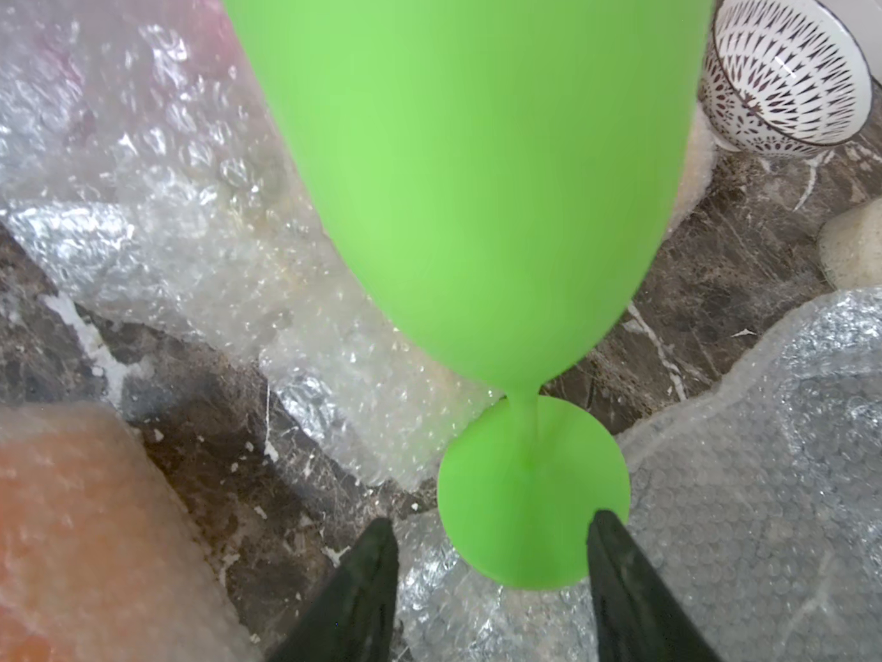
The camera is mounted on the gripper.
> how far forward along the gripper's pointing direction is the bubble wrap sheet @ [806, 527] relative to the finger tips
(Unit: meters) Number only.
0.105
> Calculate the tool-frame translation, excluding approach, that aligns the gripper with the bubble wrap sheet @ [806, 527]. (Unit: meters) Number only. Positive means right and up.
0.183, -0.138
